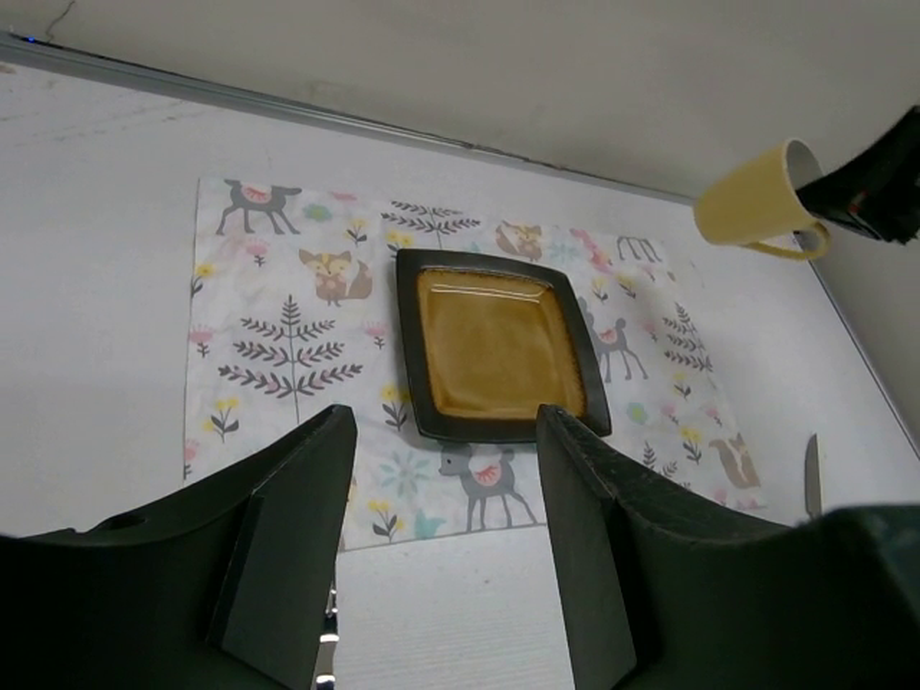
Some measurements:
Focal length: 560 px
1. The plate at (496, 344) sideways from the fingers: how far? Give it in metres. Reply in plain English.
0.038 meters to the right, more or less.
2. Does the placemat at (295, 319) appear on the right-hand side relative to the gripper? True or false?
false
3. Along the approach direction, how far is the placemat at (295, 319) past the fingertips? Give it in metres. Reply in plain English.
0.242 meters more.
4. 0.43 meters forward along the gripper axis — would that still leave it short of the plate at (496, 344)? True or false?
false
